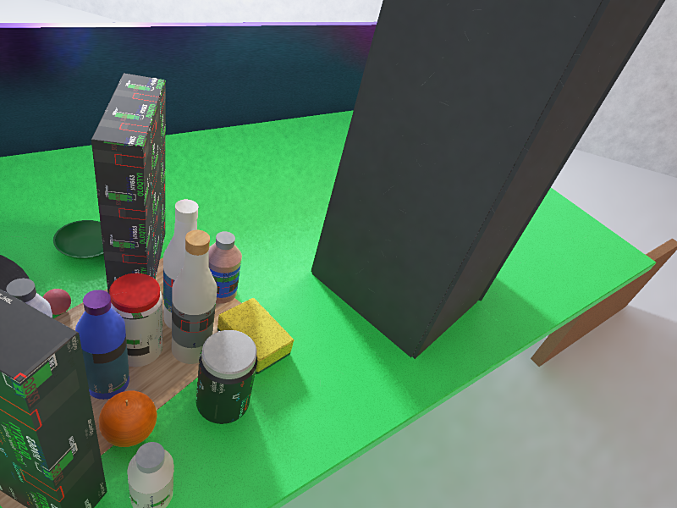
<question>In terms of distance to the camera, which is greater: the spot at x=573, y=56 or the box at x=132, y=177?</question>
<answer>the box at x=132, y=177</answer>
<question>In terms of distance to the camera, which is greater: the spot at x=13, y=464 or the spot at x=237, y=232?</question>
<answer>the spot at x=237, y=232</answer>
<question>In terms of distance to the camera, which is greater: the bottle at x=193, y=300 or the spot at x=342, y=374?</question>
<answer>the spot at x=342, y=374</answer>
